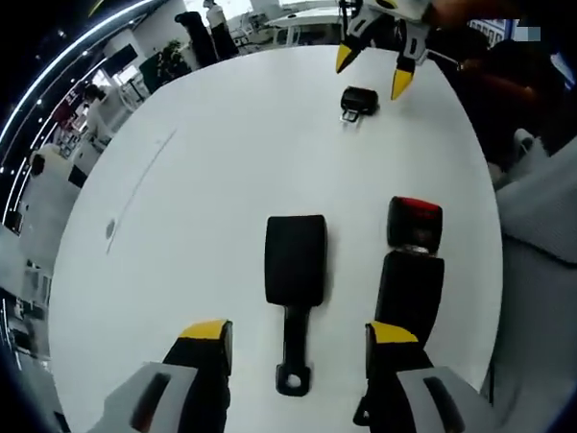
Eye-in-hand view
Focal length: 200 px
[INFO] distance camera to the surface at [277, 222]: 6.7 inches
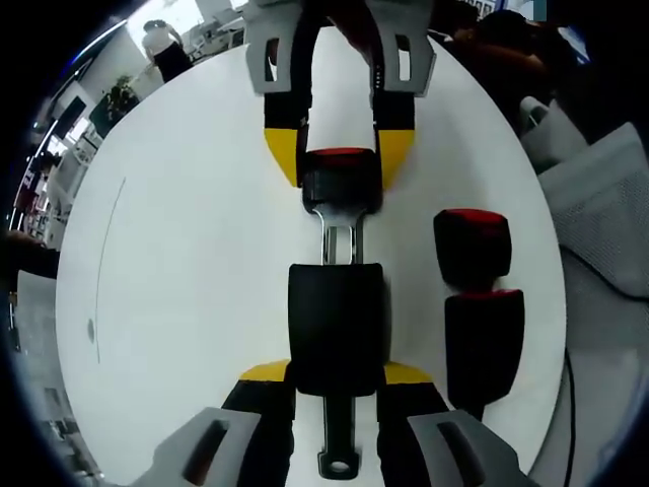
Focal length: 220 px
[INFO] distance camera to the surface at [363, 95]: 7.2 inches
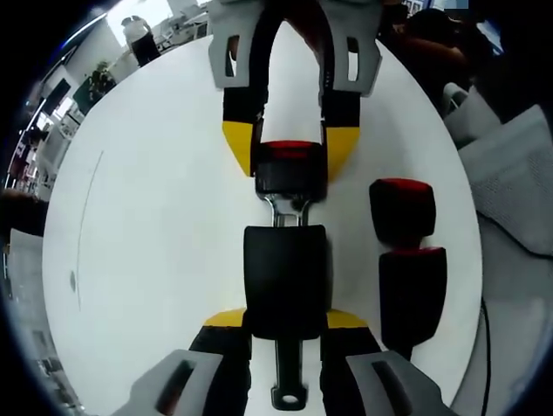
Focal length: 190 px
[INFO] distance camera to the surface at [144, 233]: 6.0 inches
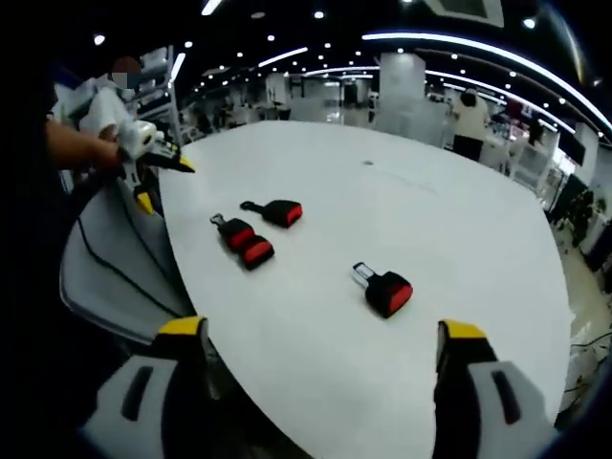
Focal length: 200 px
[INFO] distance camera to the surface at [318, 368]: 7.3 inches
